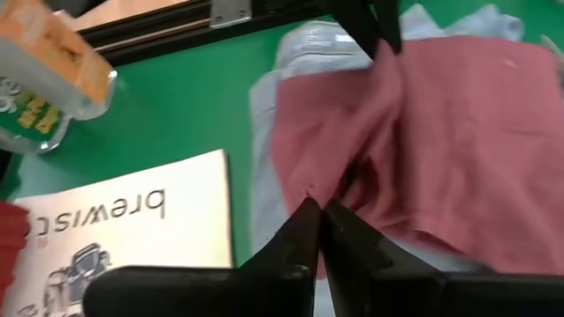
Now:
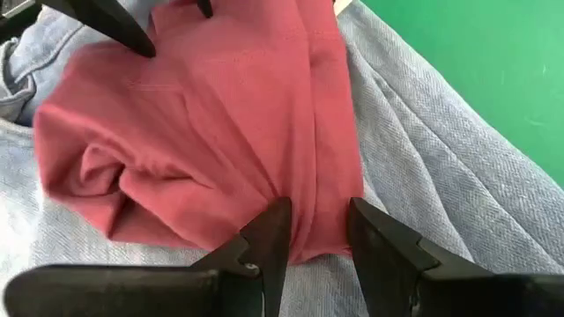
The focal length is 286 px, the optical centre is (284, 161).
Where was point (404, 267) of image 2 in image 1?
on the gripper
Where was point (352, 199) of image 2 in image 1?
on the gripper
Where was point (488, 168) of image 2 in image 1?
out of view
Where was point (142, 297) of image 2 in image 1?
on the gripper
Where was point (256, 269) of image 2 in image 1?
on the gripper
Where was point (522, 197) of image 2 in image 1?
out of view
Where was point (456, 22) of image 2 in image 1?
out of view
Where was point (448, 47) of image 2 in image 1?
out of view
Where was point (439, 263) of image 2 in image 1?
on the gripper
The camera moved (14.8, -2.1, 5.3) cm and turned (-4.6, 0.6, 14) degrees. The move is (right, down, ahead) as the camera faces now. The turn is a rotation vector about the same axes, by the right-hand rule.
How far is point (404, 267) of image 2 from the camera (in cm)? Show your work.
In image 1: it moves with the camera, so can't triangulate
Depth by eye ≈ 6.2 cm
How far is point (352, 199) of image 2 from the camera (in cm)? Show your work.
In image 1: it moves with the camera, so can't triangulate
Depth by eye ≈ 10.2 cm
